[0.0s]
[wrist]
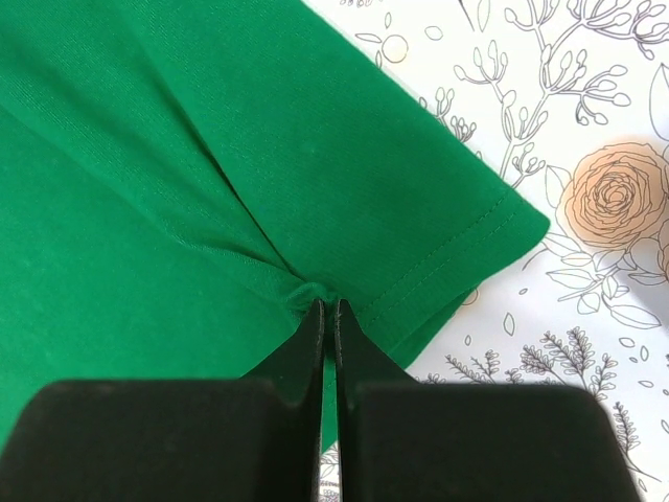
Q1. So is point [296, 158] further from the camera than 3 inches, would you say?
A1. Yes.

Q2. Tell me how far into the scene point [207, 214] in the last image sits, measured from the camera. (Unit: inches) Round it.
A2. Point [207, 214] in the last image sits about 6 inches away.

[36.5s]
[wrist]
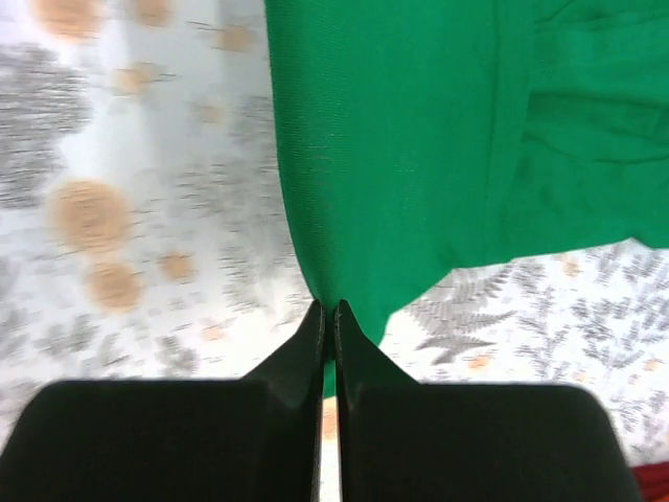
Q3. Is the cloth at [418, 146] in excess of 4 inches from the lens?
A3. Yes.

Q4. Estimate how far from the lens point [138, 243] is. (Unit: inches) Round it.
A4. The depth is 9 inches.

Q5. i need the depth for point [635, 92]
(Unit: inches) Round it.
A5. That's 10 inches.

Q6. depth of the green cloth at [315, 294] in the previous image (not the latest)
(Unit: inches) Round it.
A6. Approximately 6 inches.

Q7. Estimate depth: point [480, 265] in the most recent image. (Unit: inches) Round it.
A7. It's roughly 11 inches from the lens.

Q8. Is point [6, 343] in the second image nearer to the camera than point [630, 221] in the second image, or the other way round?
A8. Point [6, 343] in the second image, I think.

